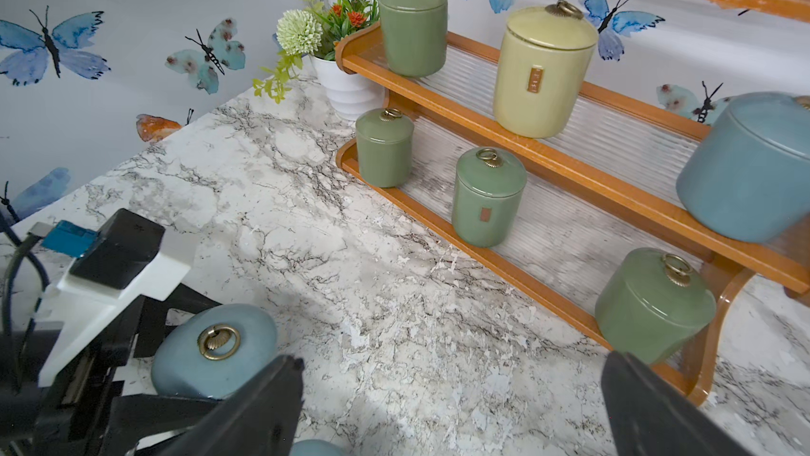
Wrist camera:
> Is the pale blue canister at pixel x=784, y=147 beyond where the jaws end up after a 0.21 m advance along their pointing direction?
nope
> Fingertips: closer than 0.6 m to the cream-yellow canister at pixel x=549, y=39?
yep
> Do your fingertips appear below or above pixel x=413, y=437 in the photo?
The fingertips appear above pixel x=413, y=437 in the photo.
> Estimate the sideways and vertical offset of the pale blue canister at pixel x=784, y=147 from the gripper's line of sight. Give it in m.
That's 0.198 m right and 0.024 m up.
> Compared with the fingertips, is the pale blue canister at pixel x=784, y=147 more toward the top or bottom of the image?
The pale blue canister at pixel x=784, y=147 is nearer the top of the image than the fingertips.
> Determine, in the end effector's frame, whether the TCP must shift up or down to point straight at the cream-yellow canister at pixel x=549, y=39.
You'd move up.
